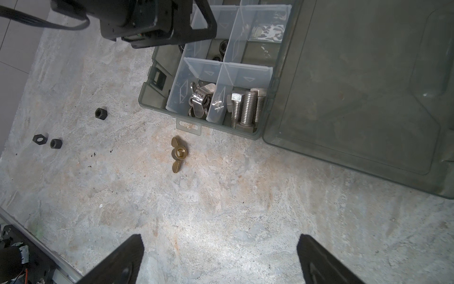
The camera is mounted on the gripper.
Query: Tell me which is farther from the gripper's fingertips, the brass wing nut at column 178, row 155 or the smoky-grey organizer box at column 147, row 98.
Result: smoky-grey organizer box
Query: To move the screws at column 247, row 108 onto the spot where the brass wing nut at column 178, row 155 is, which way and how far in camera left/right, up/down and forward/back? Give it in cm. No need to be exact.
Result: 11 to the left, then 6 down, then 6 forward
